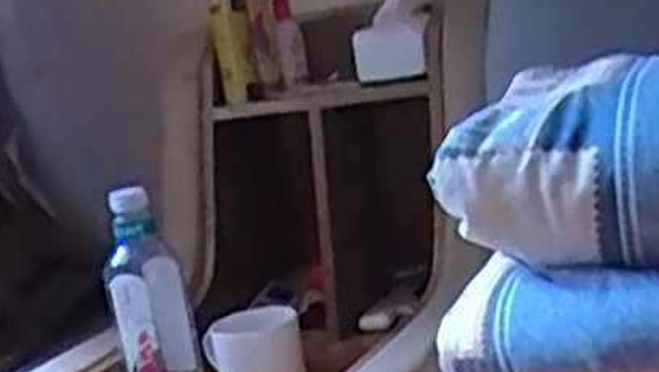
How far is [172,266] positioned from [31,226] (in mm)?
515

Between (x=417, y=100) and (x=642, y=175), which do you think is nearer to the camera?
(x=642, y=175)

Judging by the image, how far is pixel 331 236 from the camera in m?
1.396

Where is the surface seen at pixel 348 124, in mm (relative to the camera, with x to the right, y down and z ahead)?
(24, -76, 1346)

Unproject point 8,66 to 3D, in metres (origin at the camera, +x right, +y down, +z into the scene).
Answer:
(-0.518, -0.193, 1.814)

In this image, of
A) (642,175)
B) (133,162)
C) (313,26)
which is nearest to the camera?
(642,175)

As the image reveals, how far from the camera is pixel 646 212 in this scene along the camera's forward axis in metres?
0.683

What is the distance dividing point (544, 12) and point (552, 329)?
0.538 meters

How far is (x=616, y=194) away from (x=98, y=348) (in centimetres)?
69.4

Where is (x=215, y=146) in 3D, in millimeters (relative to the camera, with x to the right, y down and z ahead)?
(-150, -52, 1458)

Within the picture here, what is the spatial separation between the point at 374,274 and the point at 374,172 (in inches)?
5.08

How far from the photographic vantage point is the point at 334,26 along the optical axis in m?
1.447

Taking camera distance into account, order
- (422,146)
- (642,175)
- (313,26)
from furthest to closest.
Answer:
(313,26), (422,146), (642,175)

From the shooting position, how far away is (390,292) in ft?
4.412

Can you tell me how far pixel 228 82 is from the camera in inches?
56.79

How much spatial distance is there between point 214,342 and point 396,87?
1.221ft

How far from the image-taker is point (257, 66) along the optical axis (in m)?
1.433

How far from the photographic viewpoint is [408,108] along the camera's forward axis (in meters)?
1.300

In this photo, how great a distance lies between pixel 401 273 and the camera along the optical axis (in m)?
1.338

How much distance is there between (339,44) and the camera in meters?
1.437

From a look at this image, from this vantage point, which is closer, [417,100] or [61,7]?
[417,100]

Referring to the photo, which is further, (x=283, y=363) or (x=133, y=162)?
(x=133, y=162)

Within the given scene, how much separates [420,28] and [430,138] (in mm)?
143
